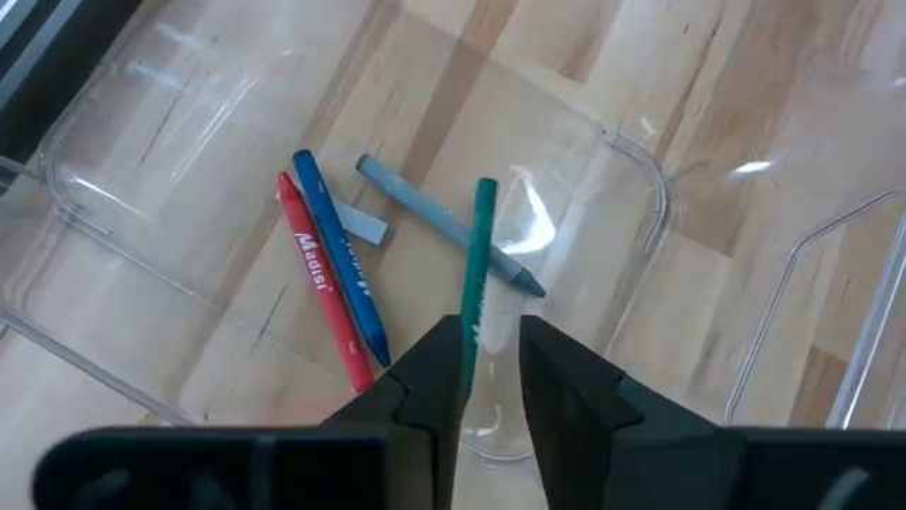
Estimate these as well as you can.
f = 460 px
Is the arm lined up on the grey-blue crayon at (423, 214), give or take 1.4 cm? Return JSON.
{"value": false}
After going 11 cm forward, am I still short of the blue crayon at (340, 262)? Return JSON.
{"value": false}
What's the horizontal offset of the red crayon at (324, 289) from the tool tip in this view? (Unit: cm) Return JSON. Count right as positive.
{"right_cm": -5.9}
Lateral offset, tool tip to the green crayon at (479, 269)? (Unit: cm) Return JSON. Use signs: + is right.
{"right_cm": -0.2}
Is the gripper currently to the right of the blue crayon at (340, 262), so that it must move left? Return JSON.
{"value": true}
